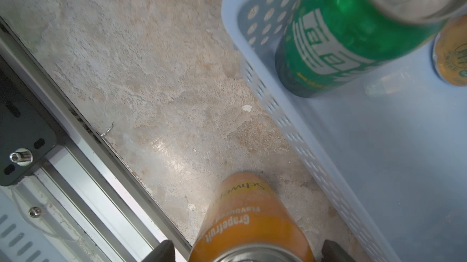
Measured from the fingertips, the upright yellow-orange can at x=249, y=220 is 19 millimeters away.
